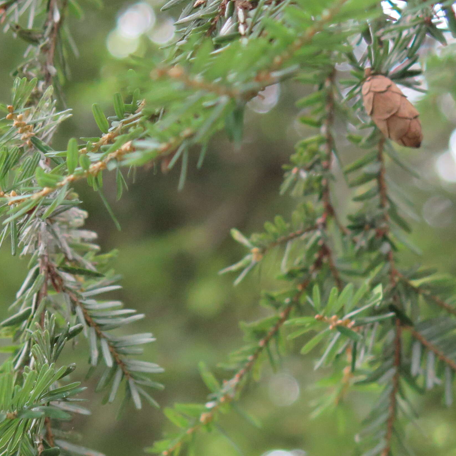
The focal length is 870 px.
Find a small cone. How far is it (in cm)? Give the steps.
Pixel: (391, 111)
Opposite edges: (367, 77), (418, 147)
Apparent span = √((418 − 367)² + (147 − 77)²) = 87 px
Real span ≈ 1.8 cm
Distance = focal length × real span / apparent span = 870 × 1.8 / 87 = 18.0 cm
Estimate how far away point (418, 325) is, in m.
0.23
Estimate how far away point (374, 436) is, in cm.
24.3
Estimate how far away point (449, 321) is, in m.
0.23
